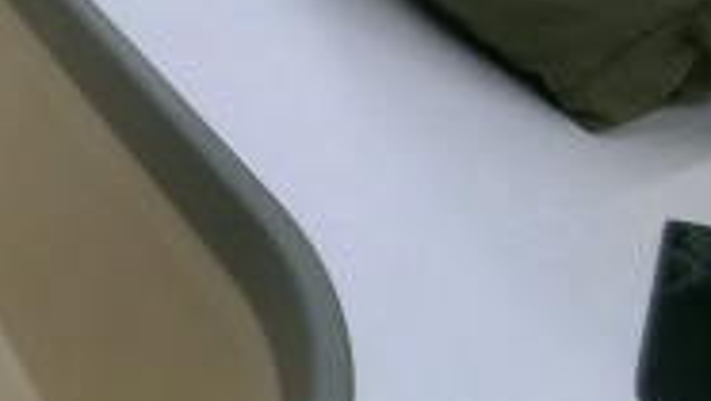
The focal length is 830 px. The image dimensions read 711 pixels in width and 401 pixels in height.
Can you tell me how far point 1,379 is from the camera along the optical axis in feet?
0.548

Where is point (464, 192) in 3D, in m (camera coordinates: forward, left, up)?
(0.263, -0.031, 0.002)

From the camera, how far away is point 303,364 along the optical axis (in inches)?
3.43

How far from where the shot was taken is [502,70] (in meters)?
0.323

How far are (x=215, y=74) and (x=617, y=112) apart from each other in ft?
0.445

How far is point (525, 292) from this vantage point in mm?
239

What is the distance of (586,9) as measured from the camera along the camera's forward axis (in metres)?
0.284

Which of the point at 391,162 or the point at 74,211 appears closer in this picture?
the point at 74,211

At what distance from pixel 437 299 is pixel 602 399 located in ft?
0.149

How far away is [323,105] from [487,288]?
0.083 metres

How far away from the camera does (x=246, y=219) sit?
9.7cm

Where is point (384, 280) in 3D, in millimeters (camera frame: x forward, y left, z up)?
(226, -6, -21)

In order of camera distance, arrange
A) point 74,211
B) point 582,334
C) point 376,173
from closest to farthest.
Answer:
1. point 74,211
2. point 582,334
3. point 376,173

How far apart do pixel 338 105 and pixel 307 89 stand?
1.2 centimetres

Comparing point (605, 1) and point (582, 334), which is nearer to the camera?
point (582, 334)

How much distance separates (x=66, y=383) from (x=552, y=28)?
20.3 cm

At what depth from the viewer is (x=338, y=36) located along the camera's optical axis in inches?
12.24

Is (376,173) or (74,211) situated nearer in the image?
(74,211)

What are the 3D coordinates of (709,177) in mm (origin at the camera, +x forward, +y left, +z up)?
(306, -115, 8)

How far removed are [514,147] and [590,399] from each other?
0.321 ft

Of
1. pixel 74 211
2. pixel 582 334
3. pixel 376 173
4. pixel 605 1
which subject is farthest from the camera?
pixel 605 1

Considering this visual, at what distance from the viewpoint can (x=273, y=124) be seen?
262 millimetres

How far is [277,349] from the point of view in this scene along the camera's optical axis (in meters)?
0.094
